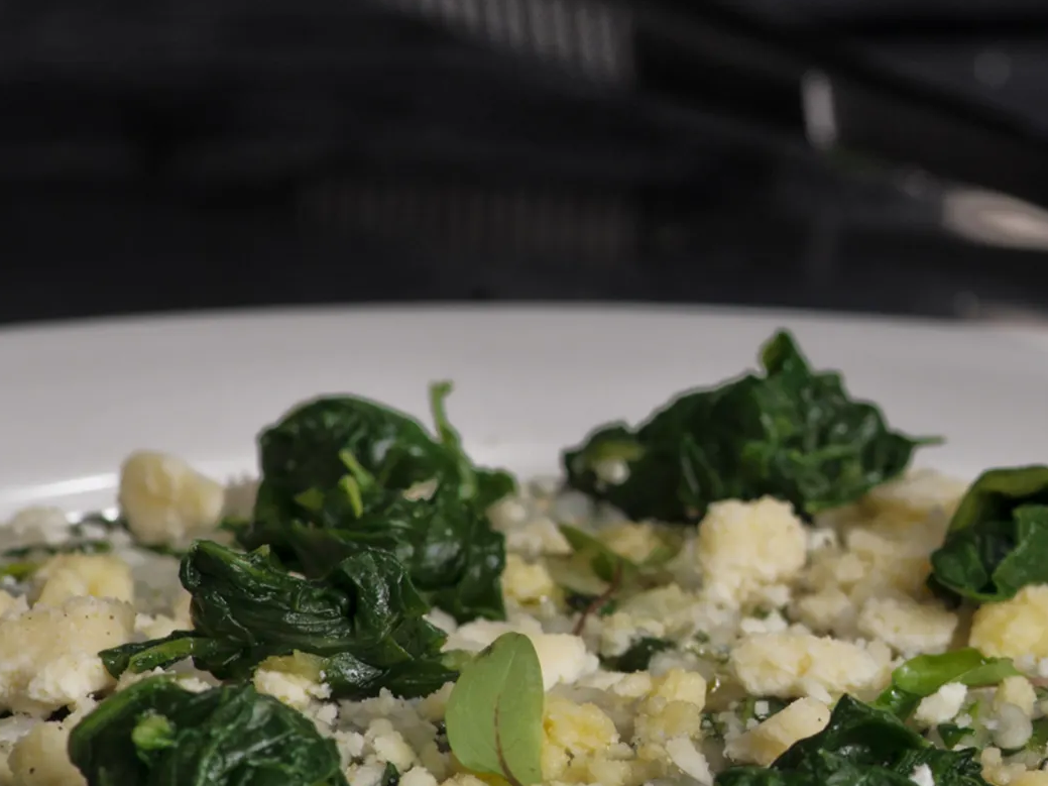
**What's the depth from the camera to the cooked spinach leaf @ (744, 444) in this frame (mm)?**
641

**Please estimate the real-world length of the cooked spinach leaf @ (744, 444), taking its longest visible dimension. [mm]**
43

